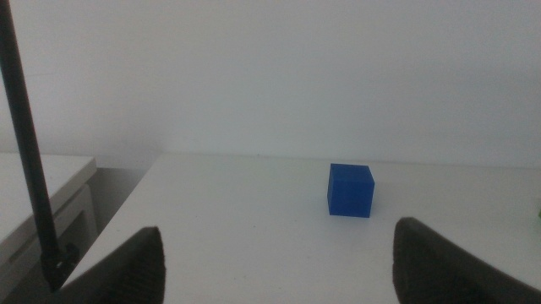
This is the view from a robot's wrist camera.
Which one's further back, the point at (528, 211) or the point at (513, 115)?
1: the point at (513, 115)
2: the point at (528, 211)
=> 1
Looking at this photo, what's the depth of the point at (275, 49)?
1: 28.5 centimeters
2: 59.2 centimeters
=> 2
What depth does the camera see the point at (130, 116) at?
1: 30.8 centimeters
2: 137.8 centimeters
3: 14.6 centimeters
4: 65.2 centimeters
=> 4
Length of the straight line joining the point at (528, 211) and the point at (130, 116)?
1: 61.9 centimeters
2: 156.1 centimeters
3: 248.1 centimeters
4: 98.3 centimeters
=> 1
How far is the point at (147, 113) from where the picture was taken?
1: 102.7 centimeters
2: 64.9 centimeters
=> 2
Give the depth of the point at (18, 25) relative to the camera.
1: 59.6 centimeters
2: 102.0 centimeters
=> 1
